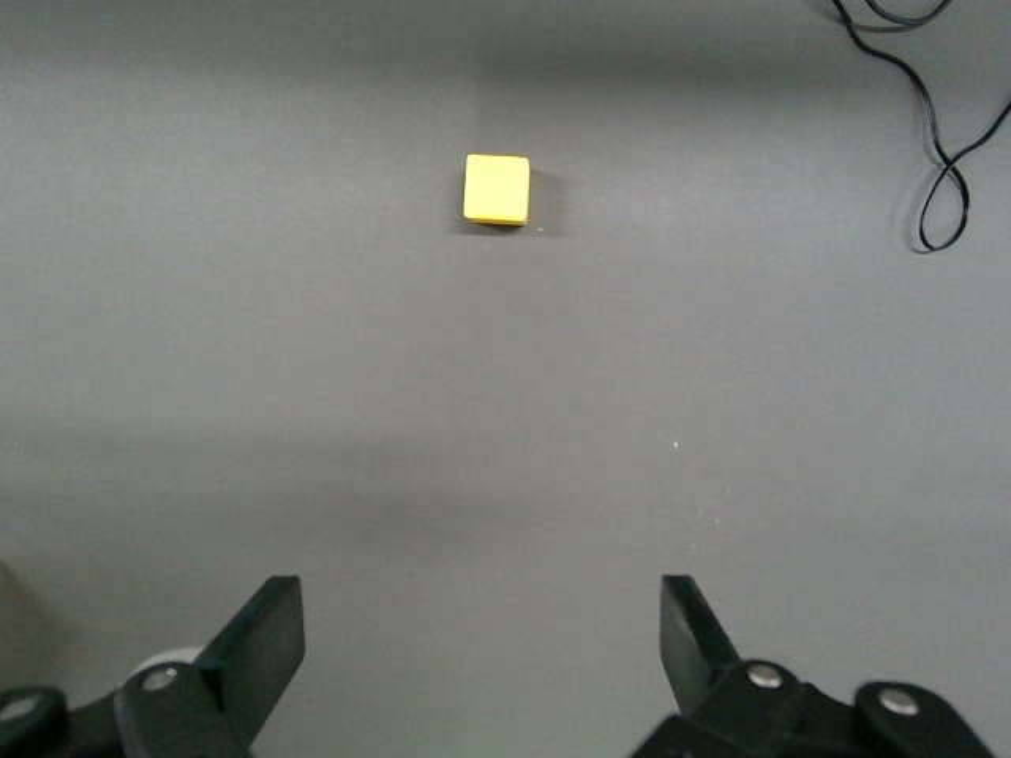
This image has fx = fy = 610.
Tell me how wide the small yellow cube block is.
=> 52 mm
